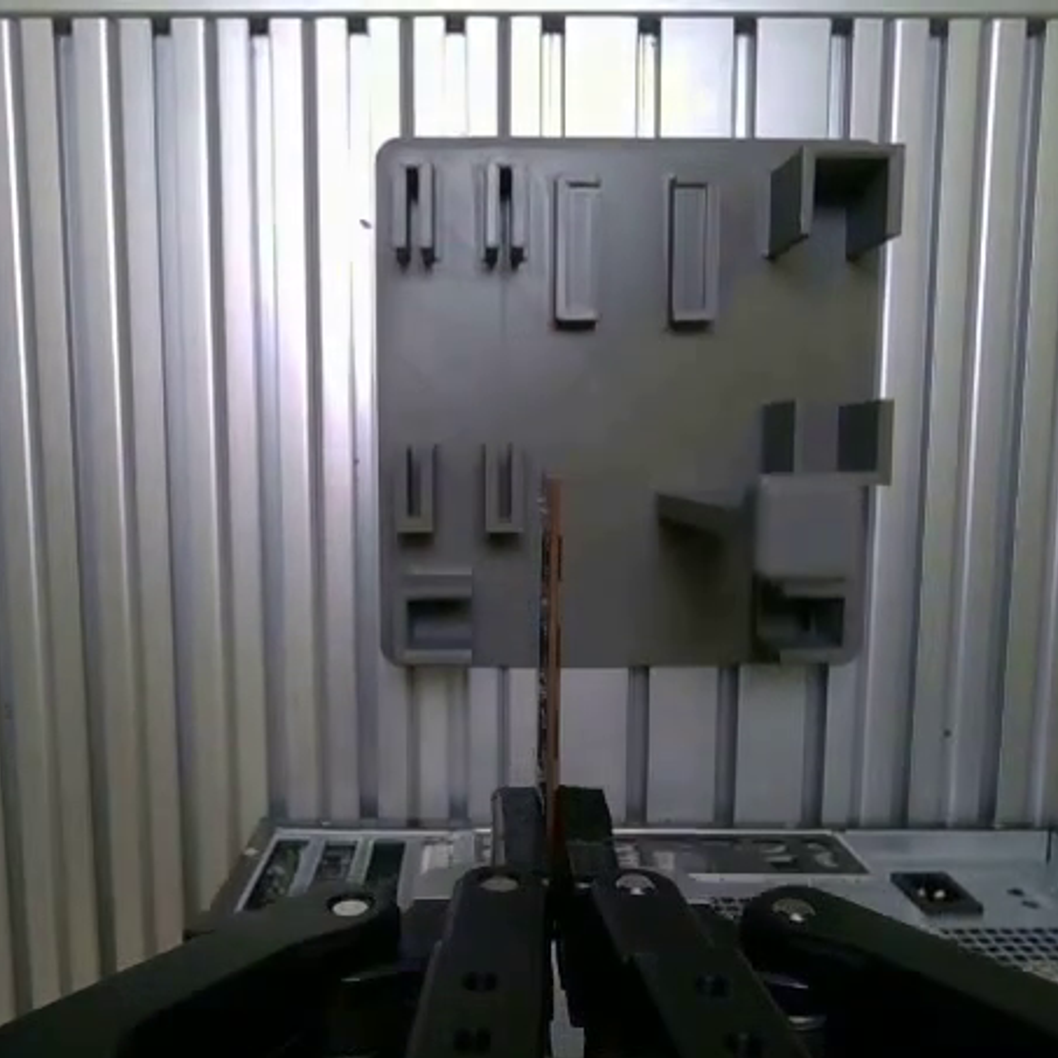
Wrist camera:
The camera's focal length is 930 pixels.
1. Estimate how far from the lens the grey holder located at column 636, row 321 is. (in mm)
approx. 377 mm
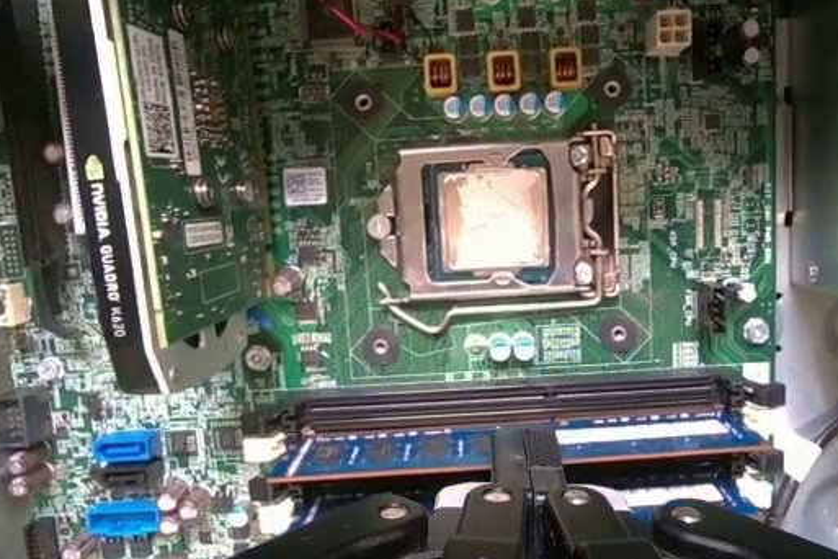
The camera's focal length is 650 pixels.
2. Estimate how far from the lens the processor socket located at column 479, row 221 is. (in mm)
approx. 195 mm
